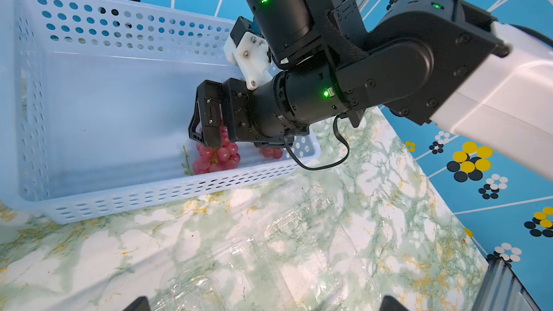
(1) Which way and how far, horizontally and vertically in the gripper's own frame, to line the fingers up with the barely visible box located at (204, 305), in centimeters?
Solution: left by 6.6 cm / down by 16.8 cm
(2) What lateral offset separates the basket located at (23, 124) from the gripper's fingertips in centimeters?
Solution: left by 22.2 cm
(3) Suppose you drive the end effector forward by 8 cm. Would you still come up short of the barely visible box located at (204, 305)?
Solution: yes
